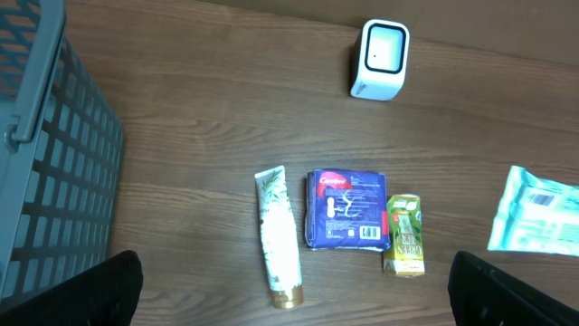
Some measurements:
For the fingertips to be even with the tissue pack at pixel (346, 215), the arm must advance 12.0 inches.
The gripper's remaining advance to be level with the tube is 11.7 inches.
To grasp the tissue pack at pixel (346, 215), the jaws have to slide right.
Relative to my fingers, the tube is on my left.
